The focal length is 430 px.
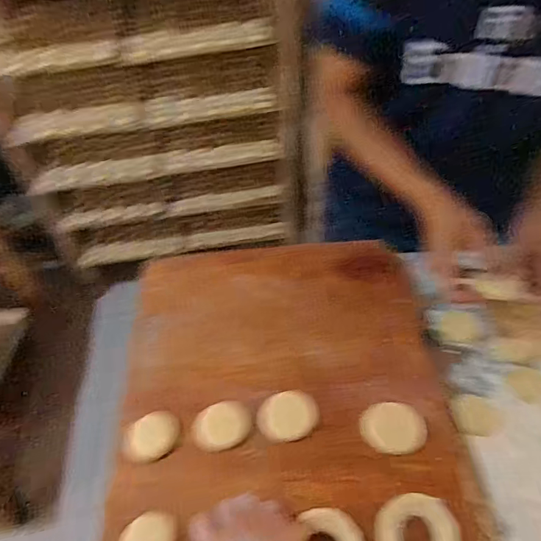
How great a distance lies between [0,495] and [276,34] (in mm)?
1807

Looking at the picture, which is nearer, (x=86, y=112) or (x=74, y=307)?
(x=86, y=112)

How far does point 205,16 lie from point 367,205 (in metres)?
0.93

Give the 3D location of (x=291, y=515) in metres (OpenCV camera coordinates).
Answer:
(0.023, 0.263, 0.449)

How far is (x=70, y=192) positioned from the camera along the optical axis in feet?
5.38

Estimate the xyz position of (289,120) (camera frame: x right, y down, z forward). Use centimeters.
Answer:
(6.4, -51.0, 151.4)

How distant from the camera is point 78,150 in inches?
62.58

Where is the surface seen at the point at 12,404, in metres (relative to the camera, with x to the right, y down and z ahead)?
(-0.983, 0.514, 1.621)

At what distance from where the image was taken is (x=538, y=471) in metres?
0.54

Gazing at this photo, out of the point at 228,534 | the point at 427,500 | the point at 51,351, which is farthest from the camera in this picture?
the point at 51,351

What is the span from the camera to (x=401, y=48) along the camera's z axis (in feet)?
2.21

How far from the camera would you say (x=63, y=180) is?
1.61 metres

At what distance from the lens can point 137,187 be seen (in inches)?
69.06

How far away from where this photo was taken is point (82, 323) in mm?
1825

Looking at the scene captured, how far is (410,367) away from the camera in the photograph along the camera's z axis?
2.081 ft

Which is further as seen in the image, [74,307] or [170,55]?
[74,307]

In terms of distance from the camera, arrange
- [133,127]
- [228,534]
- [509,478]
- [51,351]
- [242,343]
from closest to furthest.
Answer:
[228,534] < [509,478] < [242,343] < [133,127] < [51,351]

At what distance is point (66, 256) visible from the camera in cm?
175.0

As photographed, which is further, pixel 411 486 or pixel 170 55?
pixel 170 55

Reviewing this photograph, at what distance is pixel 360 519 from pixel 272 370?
248 mm

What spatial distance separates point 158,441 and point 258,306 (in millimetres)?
253

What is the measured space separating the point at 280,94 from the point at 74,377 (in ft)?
4.83

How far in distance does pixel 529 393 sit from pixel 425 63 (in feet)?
1.64
